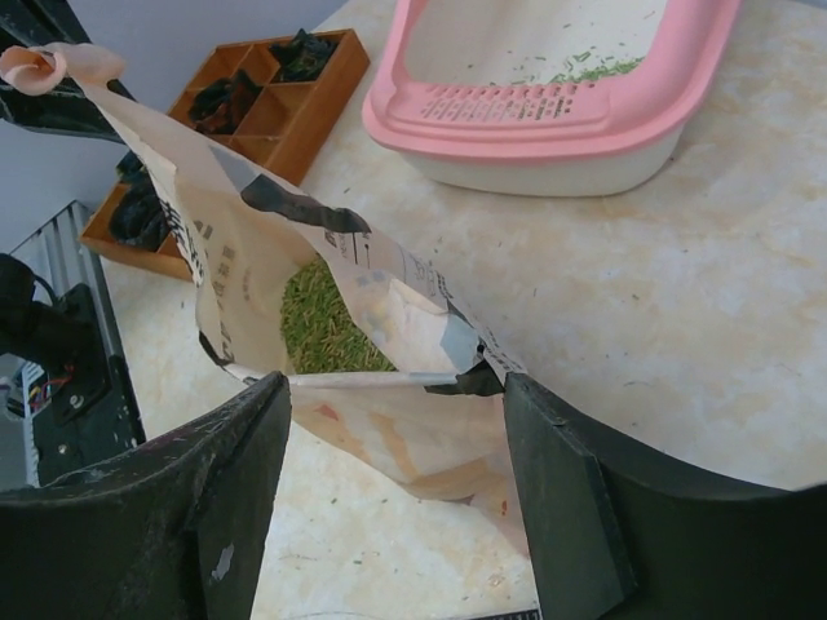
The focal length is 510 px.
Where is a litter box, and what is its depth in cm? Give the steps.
Pixel: (530, 97)
Edges: (366, 98), (702, 98)
Apparent span = 702 − 366 = 336 px
Actual span ≈ 25.9 cm
Distance from the camera = focal length × actual span ÷ apparent span = 510 × 25.9 ÷ 336 = 39.3 cm
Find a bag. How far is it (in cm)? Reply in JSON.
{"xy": [368, 412], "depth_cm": 20.8}
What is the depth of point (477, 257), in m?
0.433
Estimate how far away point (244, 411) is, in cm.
10.9
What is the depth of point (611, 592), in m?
0.074
